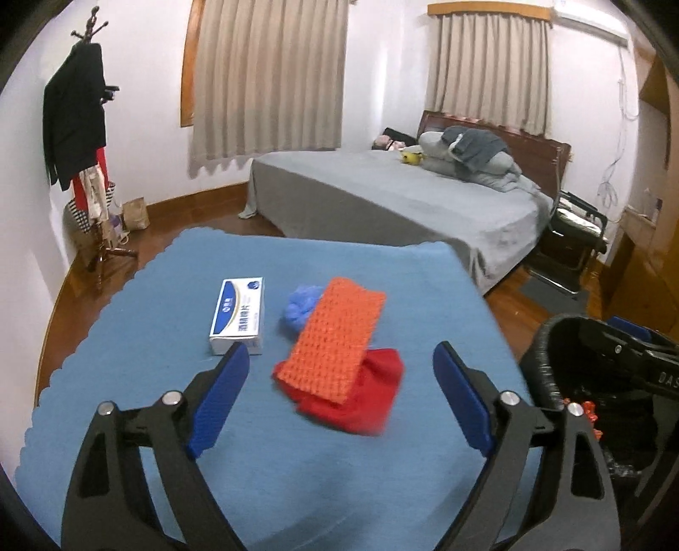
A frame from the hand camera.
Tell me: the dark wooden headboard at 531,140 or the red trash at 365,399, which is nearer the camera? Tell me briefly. The red trash sits closer.
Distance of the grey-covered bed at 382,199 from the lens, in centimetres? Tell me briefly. Looks like 97.7 cm.
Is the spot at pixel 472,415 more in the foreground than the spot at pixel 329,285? Yep.
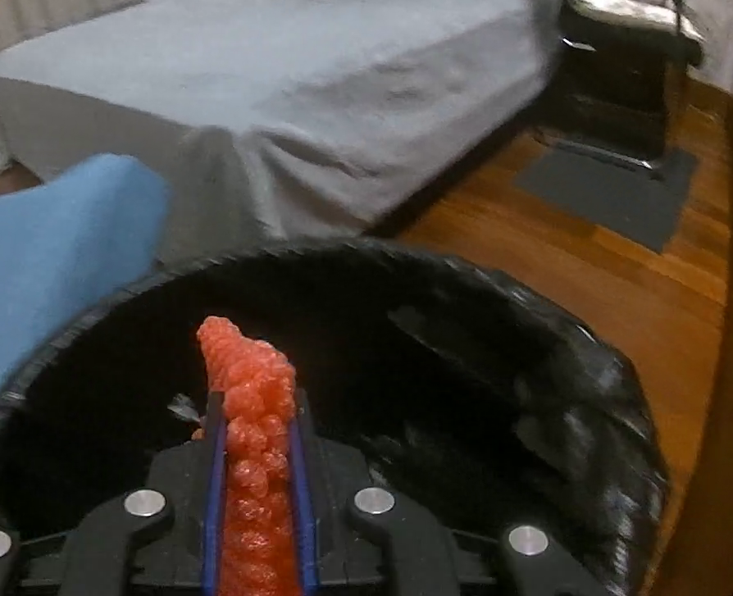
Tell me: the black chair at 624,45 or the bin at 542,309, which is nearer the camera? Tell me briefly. The bin sits closer.
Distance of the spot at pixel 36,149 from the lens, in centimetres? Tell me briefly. Looks like 137.4 cm.
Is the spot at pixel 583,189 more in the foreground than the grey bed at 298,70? Nope.
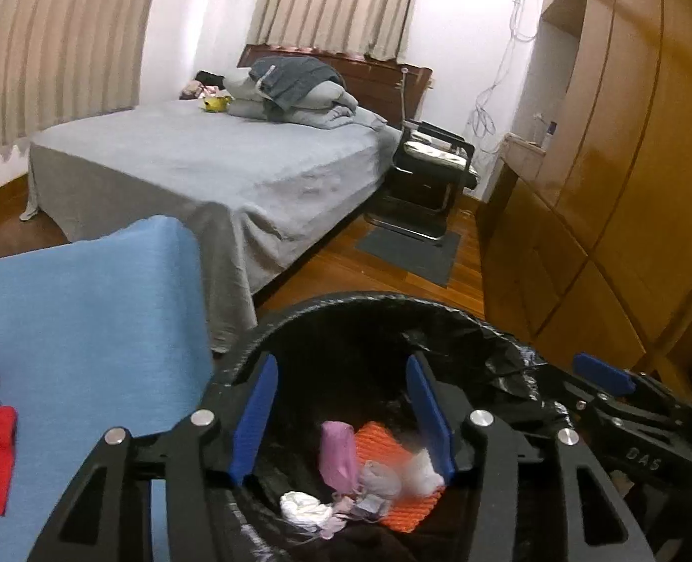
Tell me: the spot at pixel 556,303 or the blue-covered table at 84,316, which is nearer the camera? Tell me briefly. The blue-covered table at 84,316 sits closer.
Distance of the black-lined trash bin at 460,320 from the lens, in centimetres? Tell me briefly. Looks like 32.7 cm.
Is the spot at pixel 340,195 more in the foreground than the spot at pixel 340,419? Nope.
